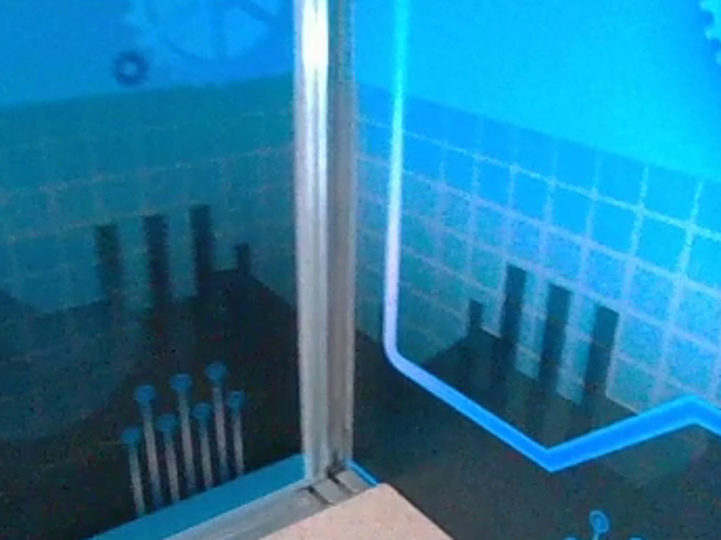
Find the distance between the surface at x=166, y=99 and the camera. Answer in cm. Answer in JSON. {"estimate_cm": 68}
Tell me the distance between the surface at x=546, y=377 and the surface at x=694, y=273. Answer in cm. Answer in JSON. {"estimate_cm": 16}
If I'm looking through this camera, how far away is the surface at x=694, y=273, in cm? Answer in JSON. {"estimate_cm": 50}
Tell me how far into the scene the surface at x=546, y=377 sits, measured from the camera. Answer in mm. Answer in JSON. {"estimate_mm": 629}
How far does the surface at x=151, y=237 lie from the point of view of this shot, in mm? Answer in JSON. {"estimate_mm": 712}
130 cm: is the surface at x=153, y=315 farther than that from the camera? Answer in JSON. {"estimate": false}
